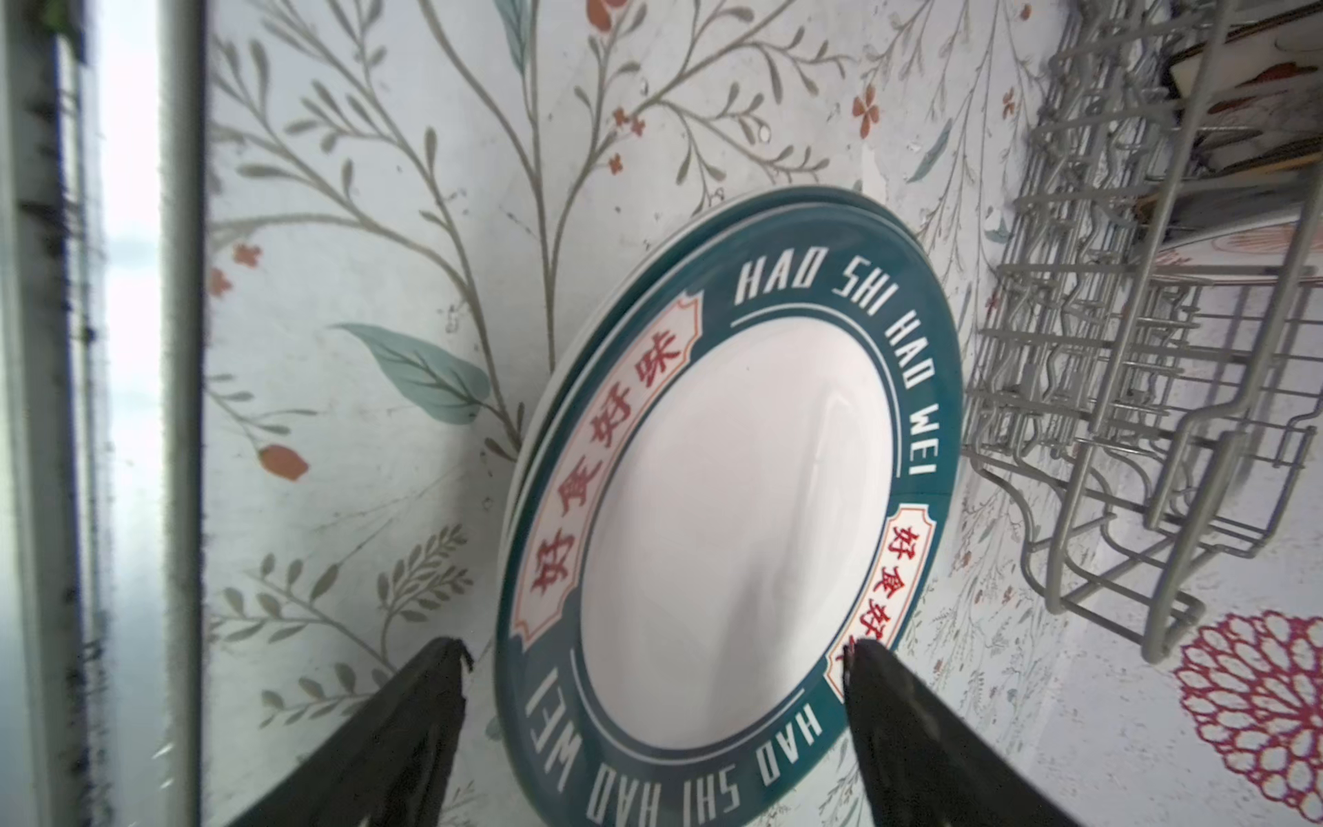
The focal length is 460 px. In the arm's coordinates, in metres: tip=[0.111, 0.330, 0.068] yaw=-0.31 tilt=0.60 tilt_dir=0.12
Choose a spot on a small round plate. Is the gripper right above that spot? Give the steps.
Small round plate: pixel (732, 506)
Where the gripper would land: (590, 590)
Error right in the image ≈ 0.053 m
Error up in the image ≈ 0.006 m
Image right, in the arm's axes = (cos(yaw), sin(yaw)) = (cos(-0.31), sin(-0.31)) = (0.952, -0.305)
Image up, in the arm's axes = (-sin(yaw), cos(yaw)) = (0.305, 0.952)
Move = error right × image right + error up × image up = 0.053 × (0.952, -0.305) + 0.006 × (0.305, 0.952) = (0.052, -0.010) m
Target = tip + move = (0.111, 0.330) + (0.052, -0.010) = (0.163, 0.320) m
Length of the move = √(0.052² + (-0.010)²) = 0.053 m
Lined up (within 0.02 m)? 0.053 ≥ 0.02, so no
